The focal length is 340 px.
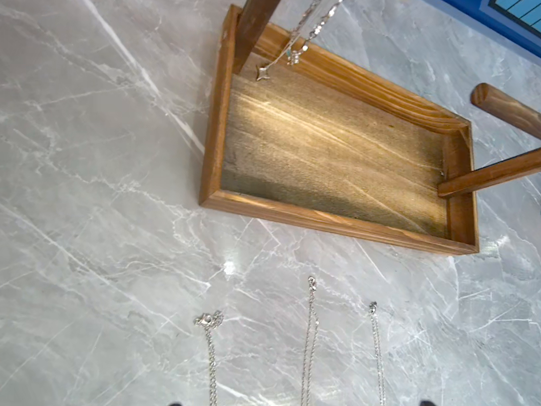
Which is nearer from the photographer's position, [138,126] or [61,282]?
[61,282]

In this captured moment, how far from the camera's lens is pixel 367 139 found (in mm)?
359

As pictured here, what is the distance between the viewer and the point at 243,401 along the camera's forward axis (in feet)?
0.822

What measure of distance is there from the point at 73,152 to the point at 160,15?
12.9 centimetres

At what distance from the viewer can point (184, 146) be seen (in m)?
0.278

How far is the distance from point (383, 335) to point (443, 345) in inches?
3.50

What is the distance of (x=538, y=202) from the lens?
489 millimetres

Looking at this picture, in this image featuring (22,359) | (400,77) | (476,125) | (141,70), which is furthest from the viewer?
(476,125)

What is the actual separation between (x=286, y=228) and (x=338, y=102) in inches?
5.62

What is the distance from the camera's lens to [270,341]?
269 millimetres

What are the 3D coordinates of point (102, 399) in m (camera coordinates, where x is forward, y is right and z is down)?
(0.218, -0.107, 0.118)

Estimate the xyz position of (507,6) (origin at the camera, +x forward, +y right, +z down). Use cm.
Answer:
(52.3, 38.0, -29.2)

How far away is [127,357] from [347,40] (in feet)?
1.177

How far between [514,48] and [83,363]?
2.381ft

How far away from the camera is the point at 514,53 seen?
1.819ft

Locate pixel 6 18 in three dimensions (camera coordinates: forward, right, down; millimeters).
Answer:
(248, -172, -112)

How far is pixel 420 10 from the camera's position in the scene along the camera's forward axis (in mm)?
456

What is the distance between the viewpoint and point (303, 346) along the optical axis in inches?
11.00

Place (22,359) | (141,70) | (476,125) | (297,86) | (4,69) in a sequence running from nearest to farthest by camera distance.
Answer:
(22,359)
(4,69)
(141,70)
(297,86)
(476,125)

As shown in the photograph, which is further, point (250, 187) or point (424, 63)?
point (424, 63)

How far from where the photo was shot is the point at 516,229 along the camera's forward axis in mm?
448

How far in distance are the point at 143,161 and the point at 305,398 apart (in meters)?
0.220

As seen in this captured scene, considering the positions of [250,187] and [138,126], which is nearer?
[138,126]
